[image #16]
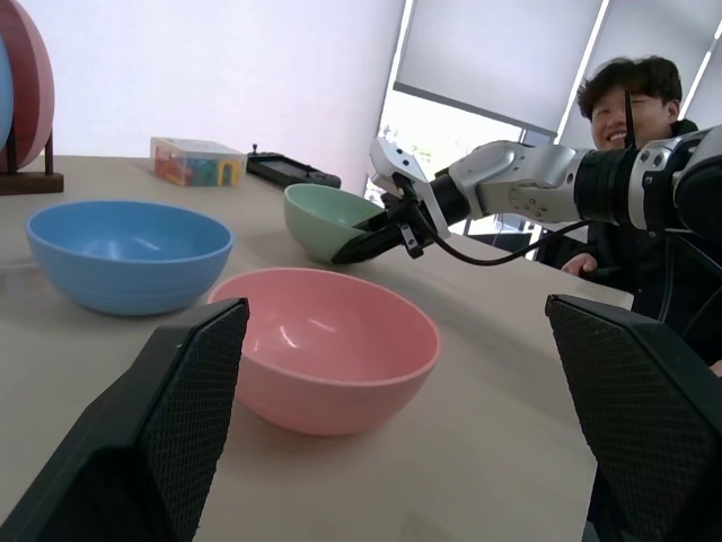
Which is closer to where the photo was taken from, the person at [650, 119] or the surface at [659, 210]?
the surface at [659, 210]
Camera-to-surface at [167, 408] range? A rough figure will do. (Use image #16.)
0.06m
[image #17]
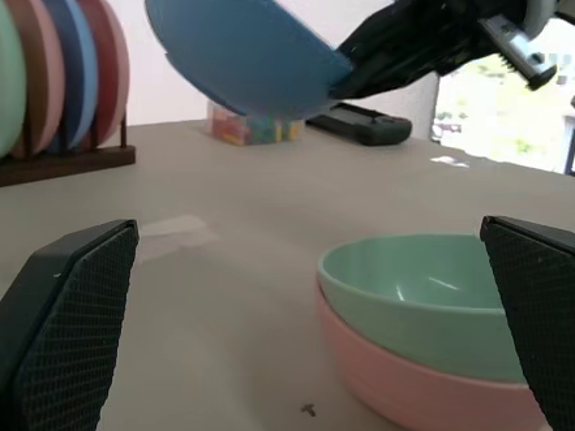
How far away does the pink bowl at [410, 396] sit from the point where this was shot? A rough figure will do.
0.22m
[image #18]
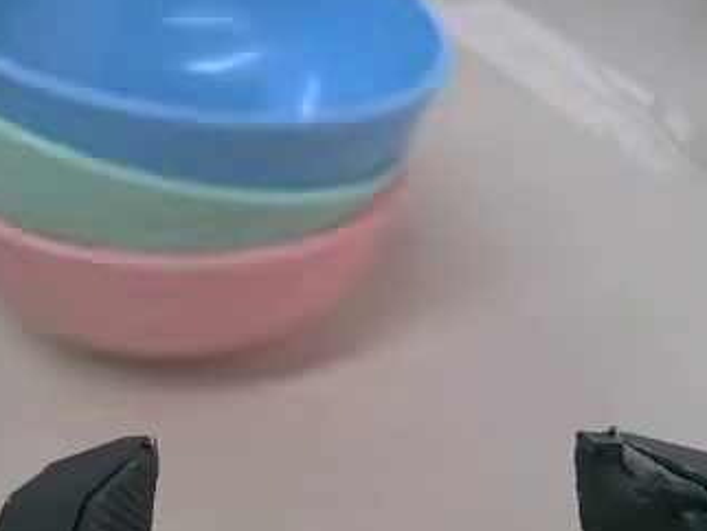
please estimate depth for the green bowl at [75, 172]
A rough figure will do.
0.17m
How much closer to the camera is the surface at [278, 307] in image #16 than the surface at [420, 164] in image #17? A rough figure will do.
0.40m
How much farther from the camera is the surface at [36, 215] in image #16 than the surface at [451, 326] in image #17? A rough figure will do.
0.11m
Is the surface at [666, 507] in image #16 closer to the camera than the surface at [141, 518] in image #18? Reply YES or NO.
YES
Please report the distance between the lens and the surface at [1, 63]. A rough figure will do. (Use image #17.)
0.47m
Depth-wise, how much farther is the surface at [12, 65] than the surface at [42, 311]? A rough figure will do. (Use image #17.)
0.41m
